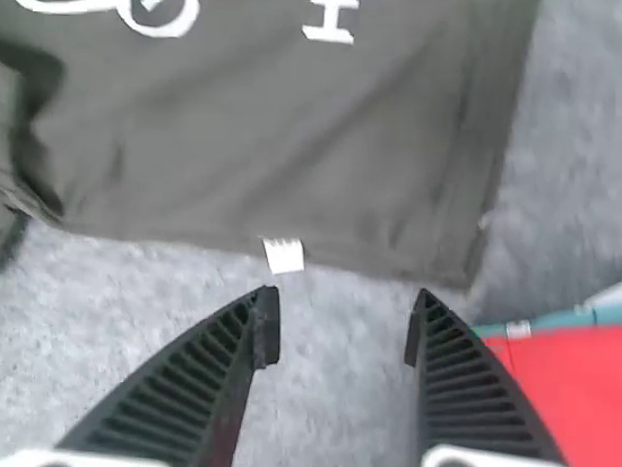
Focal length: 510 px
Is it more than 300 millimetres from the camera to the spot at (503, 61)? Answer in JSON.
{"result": false}

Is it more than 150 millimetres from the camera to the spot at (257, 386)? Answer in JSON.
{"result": true}

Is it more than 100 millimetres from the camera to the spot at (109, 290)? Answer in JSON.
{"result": true}

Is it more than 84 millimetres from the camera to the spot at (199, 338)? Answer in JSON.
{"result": true}

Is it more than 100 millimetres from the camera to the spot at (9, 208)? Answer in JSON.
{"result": true}

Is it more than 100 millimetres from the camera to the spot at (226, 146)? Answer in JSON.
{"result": true}

